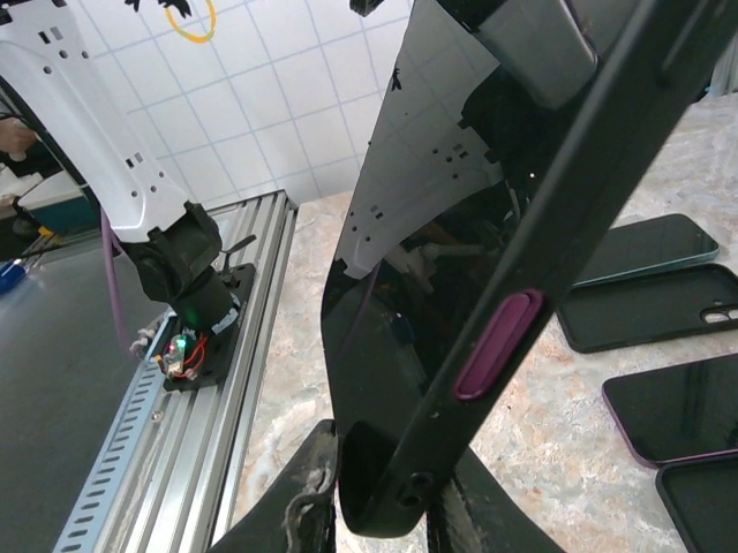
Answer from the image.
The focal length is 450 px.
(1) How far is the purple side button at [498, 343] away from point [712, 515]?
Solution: approx. 11.9 inches
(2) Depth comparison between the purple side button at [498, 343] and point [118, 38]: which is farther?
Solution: point [118, 38]
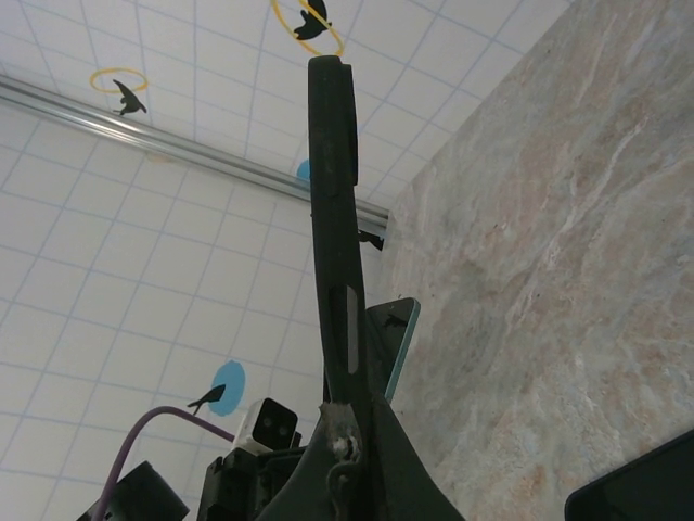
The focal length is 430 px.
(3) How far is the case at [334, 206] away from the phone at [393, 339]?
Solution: approx. 10.1 inches
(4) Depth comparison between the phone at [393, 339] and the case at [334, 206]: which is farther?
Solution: the phone
